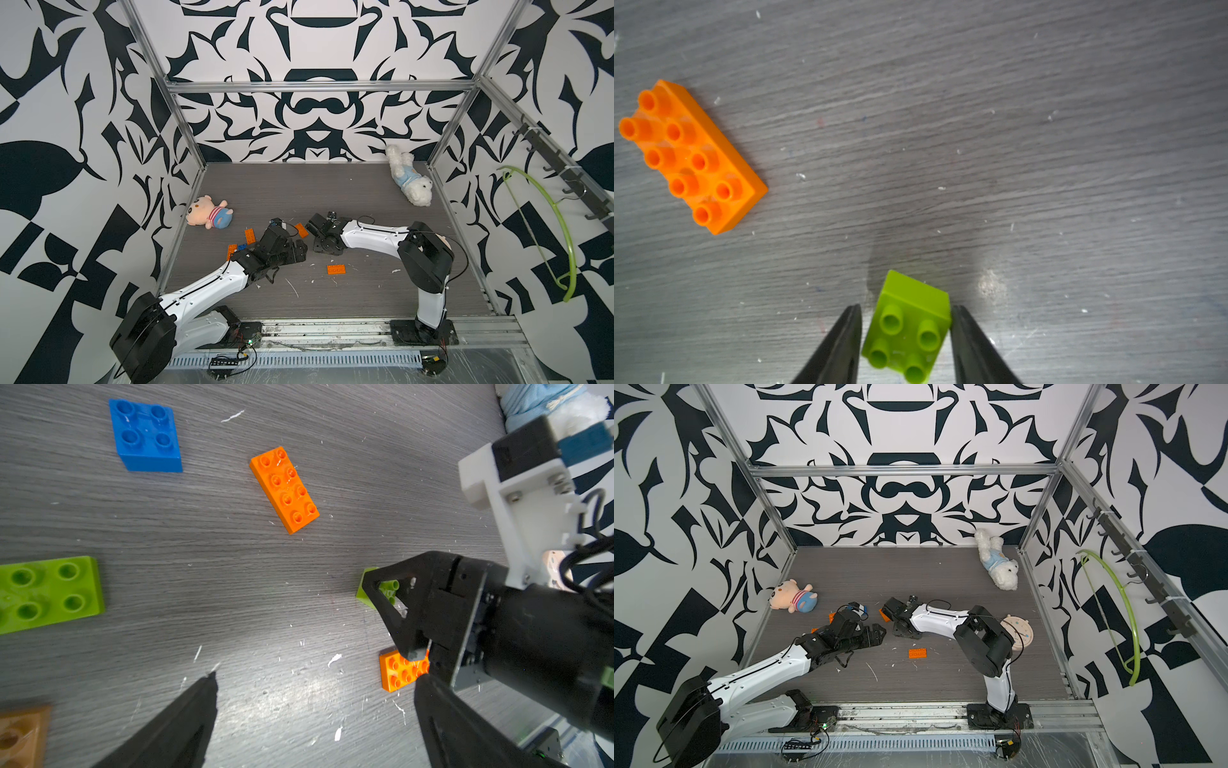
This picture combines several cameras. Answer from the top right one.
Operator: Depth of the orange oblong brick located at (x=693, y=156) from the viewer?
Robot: 9.5 centimetres.
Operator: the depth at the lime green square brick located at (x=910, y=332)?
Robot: 8.6 centimetres.
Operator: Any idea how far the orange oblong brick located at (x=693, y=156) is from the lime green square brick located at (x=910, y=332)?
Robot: 11.7 centimetres.
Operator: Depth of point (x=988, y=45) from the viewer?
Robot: 8.9 centimetres.
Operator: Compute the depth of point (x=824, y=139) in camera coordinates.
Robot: 10.2 centimetres.
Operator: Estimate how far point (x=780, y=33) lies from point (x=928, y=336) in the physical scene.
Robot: 13.8 centimetres.
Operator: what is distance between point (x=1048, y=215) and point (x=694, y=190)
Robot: 16.1 centimetres.
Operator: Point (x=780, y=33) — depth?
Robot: 9.8 centimetres.
